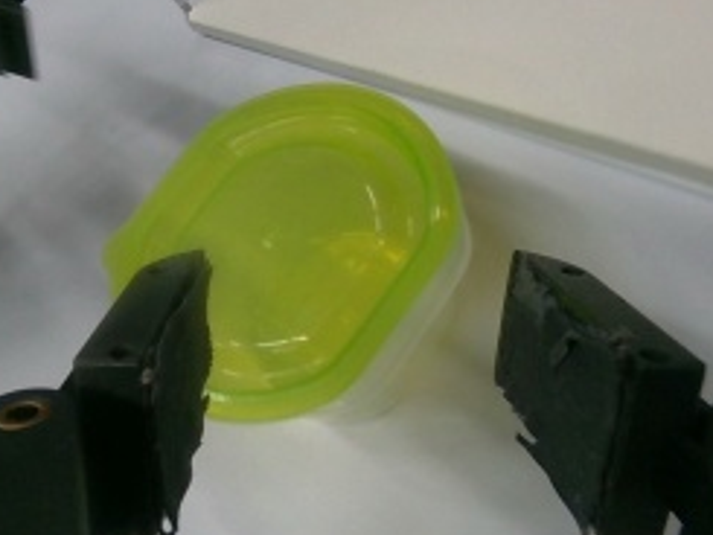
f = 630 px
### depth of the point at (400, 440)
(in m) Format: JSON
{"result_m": 0.198}

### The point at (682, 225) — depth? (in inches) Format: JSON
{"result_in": 7.7}

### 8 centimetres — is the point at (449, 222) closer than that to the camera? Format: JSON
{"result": false}

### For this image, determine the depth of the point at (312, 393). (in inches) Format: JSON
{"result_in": 5.8}

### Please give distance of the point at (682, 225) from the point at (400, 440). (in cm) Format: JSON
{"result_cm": 10.5}

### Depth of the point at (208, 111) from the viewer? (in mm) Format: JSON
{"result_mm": 312}

